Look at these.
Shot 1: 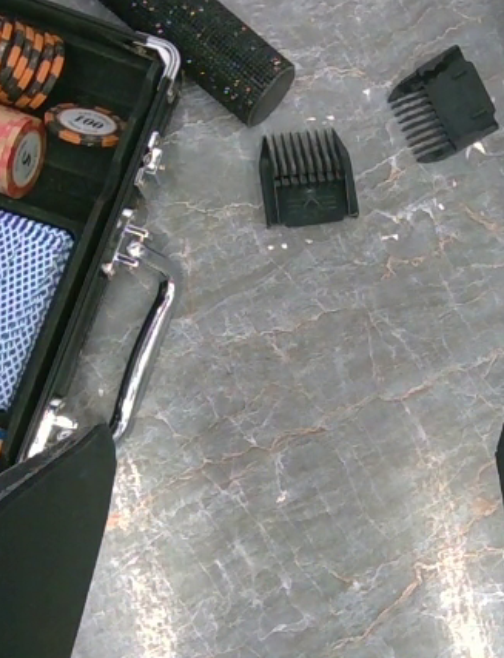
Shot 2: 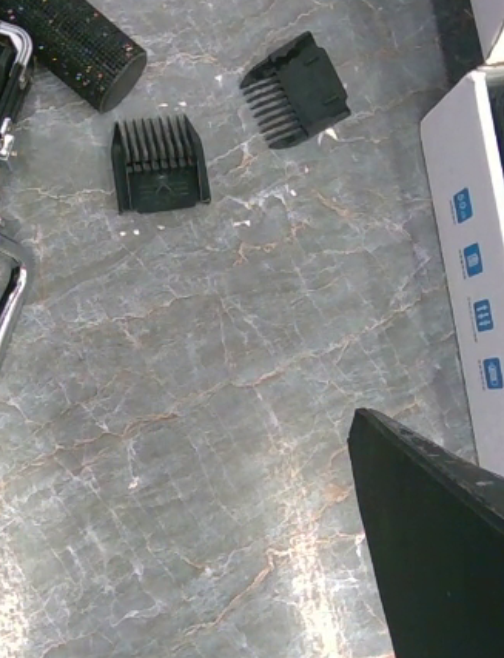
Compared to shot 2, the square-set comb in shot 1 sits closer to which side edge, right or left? right
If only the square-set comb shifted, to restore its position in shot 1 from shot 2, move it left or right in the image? right
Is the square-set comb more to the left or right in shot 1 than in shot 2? right
